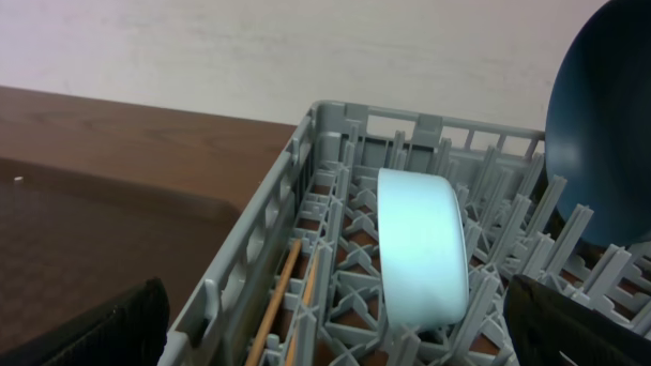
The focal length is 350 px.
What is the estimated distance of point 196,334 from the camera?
0.569 ft

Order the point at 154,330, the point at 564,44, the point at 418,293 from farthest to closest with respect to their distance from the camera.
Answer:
the point at 564,44, the point at 418,293, the point at 154,330

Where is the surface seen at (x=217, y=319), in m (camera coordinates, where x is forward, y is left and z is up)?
(0.190, 0.059, -0.074)

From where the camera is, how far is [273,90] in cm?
58.4

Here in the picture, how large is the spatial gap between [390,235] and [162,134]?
0.456 m

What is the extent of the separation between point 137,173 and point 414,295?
38.2 cm

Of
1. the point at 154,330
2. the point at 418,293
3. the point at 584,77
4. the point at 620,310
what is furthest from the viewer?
the point at 584,77

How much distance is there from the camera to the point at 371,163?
0.473 meters

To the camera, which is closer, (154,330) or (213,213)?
(154,330)

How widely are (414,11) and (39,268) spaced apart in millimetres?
531

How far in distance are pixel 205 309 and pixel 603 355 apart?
0.168 meters

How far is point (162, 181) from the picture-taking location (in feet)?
1.406

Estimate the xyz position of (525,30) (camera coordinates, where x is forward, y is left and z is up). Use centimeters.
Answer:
(48.8, -28.6, 21.8)

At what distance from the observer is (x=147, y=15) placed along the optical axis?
551 millimetres

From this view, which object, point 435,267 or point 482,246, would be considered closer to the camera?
point 435,267

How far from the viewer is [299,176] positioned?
1.193 ft

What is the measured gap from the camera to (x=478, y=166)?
1.425 ft

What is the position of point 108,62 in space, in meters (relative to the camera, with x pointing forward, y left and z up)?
(0.600, 0.377, 0.210)

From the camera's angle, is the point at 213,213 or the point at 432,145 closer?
the point at 213,213

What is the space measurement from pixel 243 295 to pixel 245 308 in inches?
0.47

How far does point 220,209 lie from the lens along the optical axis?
1.272ft

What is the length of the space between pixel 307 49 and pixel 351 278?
1.250 ft

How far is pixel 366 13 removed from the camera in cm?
50.5
